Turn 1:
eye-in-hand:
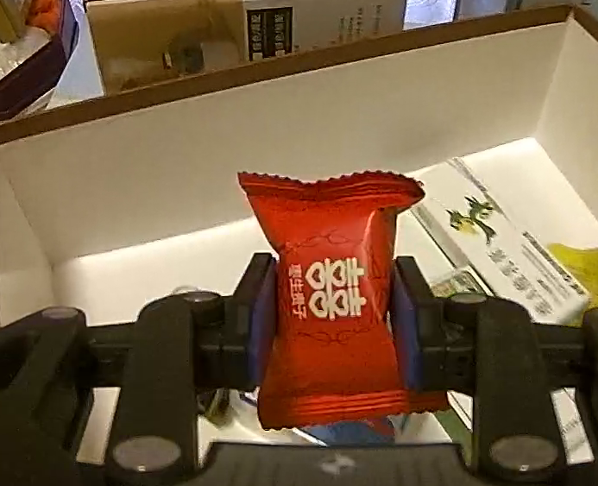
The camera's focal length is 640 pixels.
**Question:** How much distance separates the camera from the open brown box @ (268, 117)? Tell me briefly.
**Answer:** Approximately 0.338 metres.

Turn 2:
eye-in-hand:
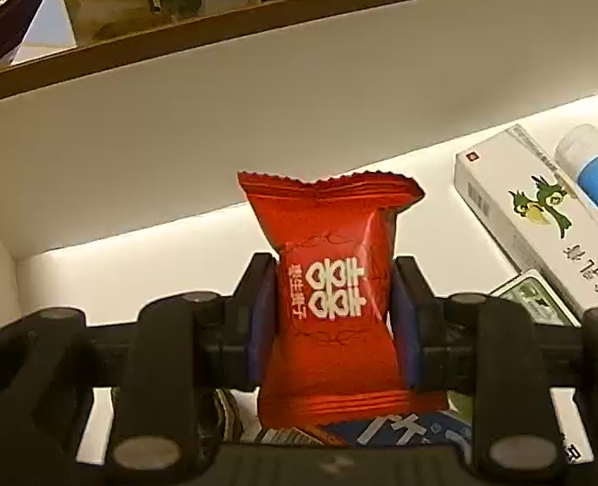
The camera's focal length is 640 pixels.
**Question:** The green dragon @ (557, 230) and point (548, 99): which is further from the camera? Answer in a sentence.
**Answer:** That would be point (548, 99).

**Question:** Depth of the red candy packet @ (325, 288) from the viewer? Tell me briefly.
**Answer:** 0.146 metres from the camera.

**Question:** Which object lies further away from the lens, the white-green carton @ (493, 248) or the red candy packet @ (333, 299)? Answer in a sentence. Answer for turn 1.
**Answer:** That would be the white-green carton.

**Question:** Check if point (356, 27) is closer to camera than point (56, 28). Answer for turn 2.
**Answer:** Yes.

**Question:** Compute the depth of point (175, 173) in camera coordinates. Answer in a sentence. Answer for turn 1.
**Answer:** It's 0.348 metres away.

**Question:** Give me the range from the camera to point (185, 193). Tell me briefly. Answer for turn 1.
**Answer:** About 0.362 metres.

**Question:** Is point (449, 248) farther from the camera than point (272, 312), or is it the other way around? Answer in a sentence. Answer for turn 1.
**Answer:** Point (449, 248) is the more distant one.

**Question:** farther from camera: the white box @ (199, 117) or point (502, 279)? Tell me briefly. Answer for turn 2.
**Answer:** Point (502, 279), by depth.

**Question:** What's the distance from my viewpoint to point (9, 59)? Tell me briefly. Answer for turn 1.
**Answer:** 0.839 metres.

